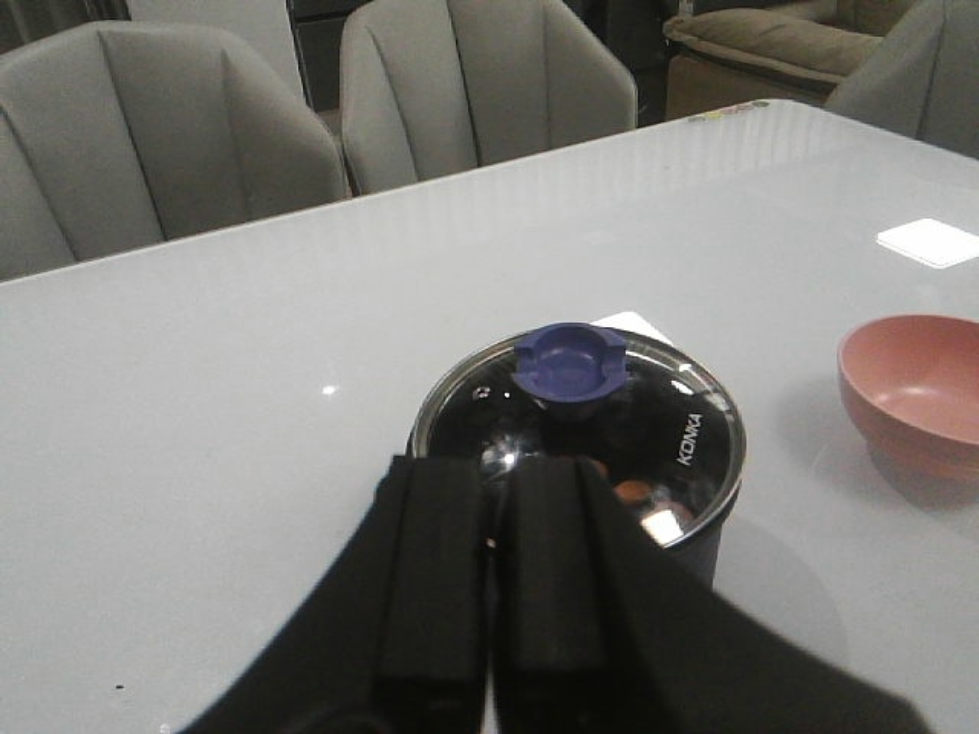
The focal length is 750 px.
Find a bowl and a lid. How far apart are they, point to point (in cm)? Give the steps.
Bowl: pixel (909, 367), depth ~ 53.1 cm
Lid: pixel (658, 427), depth ~ 36.9 cm
Difference across the image ~ 21.2 cm
Depth difference = 53.1 - 36.9 = 16.2 cm
Straight-line distance = sqrt(difference across the image**2 + depth difference**2) = sqrt(21.2**2 + 16.2**2) = 26.7 cm
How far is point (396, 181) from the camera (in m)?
1.143
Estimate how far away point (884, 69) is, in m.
1.018
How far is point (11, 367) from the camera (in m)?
0.643
